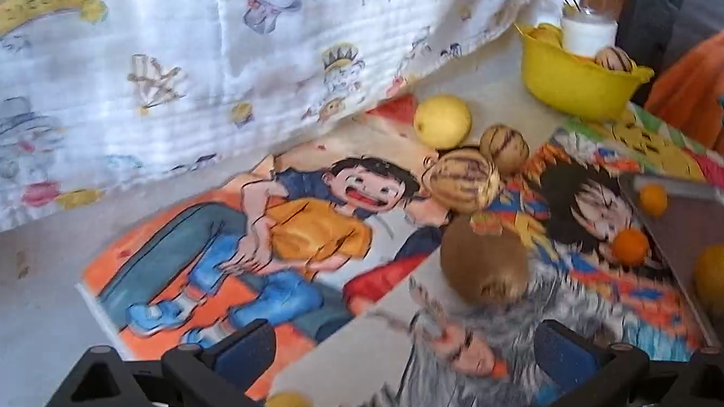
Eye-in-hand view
Seen from the camera, does reaching the big yellow-brown fruit near (722, 278) from its left put the hand between the brown round fruit near (484, 260) and the big yellow-brown fruit near (722, 278)?
(a) yes (b) no
-> (a)
With +z pointing forward from the camera, does the yellow fruit near (442, 120) have the greater z coordinate compared with the brown round fruit near (484, 260)?
(a) no (b) yes
-> (b)
Coming at the big yellow-brown fruit near (722, 278) from the same side as the brown round fruit near (484, 260): is that the left or right in the camera image?
(a) right (b) left
-> (b)
If the hand sits mid-frame, which side of it, right or left, has less room to spare because of the yellow bowl near (570, 83)?
(a) right (b) left
-> (a)
If a lamp at the camera lit two equally pale objects, which would get more light, the yellow fruit near (442, 120) or the big yellow-brown fruit near (722, 278)?
(a) the big yellow-brown fruit (b) the yellow fruit
-> (a)
If the photo is cropped starting at the upper edge, would the brown round fruit near (484, 260) be removed before the yellow fruit near (442, 120)?
(a) yes (b) no
-> (b)
